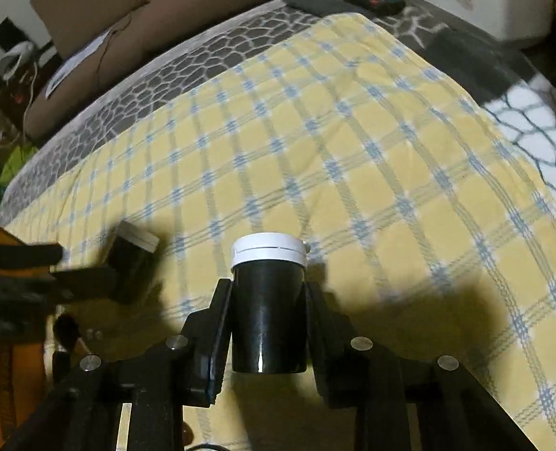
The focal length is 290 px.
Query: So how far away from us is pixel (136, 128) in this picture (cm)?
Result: 29.4
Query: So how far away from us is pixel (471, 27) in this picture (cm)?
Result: 17.7
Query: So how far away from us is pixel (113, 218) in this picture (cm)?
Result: 23.5
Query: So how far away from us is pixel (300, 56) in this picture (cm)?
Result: 24.8
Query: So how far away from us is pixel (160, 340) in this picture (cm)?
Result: 16.4
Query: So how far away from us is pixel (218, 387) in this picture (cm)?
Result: 7.2
